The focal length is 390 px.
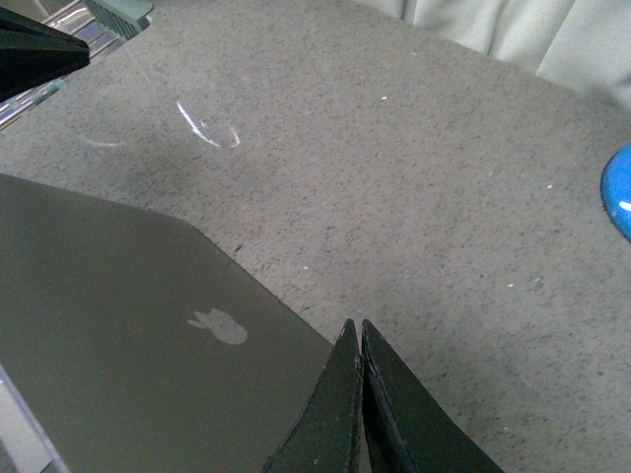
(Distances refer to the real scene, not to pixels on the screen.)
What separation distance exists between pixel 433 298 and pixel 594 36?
27.6 cm

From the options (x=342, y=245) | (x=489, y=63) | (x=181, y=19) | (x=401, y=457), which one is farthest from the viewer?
(x=181, y=19)

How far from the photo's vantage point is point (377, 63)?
0.452 meters

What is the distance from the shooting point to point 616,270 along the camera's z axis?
0.308m

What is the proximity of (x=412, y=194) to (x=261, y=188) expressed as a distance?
0.144 metres

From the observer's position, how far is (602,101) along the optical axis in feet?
1.263

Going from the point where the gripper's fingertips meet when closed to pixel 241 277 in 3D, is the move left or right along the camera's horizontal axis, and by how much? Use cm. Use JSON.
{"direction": "left", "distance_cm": 6.9}

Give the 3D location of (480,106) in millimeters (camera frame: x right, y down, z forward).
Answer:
(170, -139, 403)

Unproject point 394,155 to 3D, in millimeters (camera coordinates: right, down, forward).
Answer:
(77, -85, 386)

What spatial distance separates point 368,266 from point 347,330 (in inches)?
9.58

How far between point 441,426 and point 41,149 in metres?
0.529

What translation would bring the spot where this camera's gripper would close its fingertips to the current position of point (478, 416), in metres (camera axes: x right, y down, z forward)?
(0.105, 0.099, 0.171)

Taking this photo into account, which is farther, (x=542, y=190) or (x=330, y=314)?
(x=542, y=190)

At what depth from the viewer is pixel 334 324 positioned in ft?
1.027

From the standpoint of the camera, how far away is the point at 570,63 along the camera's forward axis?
37.9cm

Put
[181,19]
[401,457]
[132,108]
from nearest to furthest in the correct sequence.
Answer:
[401,457] < [132,108] < [181,19]

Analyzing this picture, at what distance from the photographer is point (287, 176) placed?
0.389 m

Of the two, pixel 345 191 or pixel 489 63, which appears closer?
pixel 345 191

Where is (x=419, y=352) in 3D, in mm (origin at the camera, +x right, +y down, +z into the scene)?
(78, 84, 296)

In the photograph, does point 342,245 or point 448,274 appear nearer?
point 448,274

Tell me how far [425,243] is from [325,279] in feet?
0.298

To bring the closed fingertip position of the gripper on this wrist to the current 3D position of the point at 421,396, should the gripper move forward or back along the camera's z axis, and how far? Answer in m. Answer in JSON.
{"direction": "back", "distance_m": 0.028}

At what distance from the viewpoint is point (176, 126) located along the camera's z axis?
1.445 feet

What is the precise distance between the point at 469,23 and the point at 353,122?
0.181 meters

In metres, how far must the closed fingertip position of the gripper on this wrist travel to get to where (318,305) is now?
0.224

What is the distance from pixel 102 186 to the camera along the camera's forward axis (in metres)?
0.411

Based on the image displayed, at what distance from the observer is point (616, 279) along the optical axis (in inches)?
11.98
